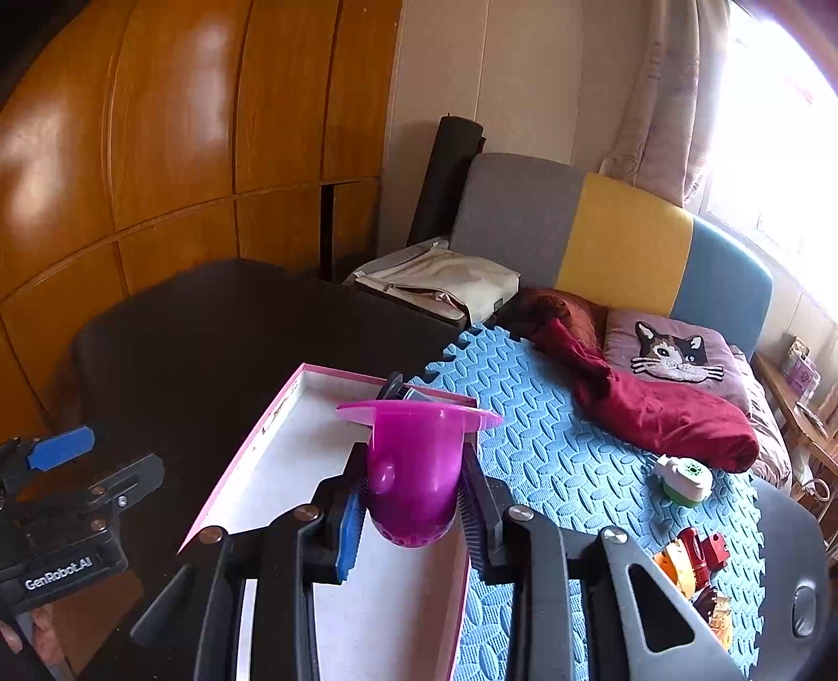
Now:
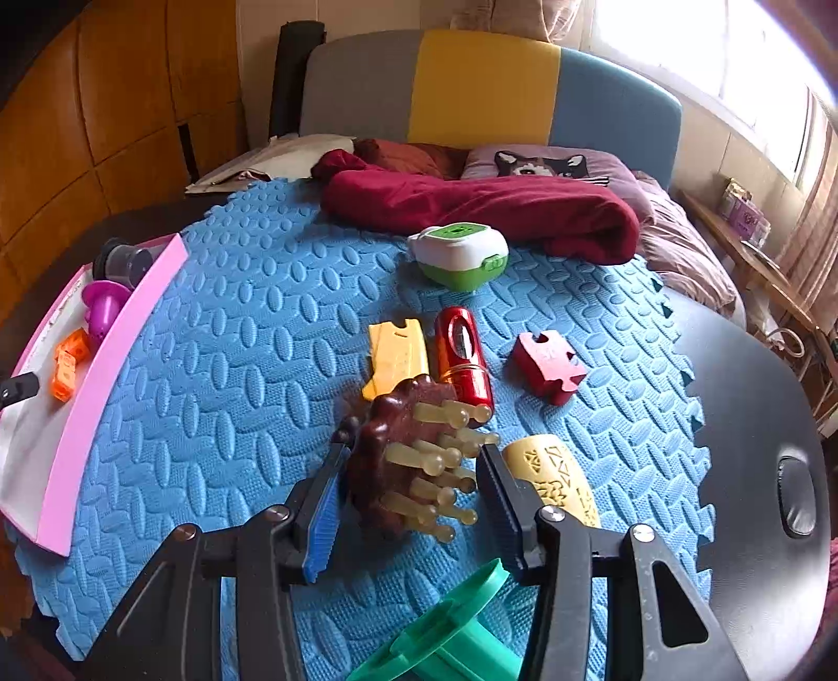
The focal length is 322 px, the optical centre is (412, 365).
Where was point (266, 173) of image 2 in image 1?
[465, 304]
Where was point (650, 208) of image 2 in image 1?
[749, 402]
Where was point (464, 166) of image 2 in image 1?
[606, 328]
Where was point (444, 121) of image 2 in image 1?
[592, 275]
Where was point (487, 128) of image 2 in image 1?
[626, 290]
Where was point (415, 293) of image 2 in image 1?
[659, 504]
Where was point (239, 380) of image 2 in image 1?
hidden
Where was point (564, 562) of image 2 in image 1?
on the gripper
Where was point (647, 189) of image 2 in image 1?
[740, 371]
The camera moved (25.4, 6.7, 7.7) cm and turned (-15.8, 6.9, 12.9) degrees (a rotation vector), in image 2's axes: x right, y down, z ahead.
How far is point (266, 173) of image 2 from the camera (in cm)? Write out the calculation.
Same point in image 1: (465, 304)
Lens distortion: too large to triangulate
Depth by eye ≈ 47.2 cm
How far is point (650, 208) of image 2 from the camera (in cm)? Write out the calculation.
Same point in image 1: (749, 402)
Lens distortion: too large to triangulate
Depth by eye ≈ 37.0 cm
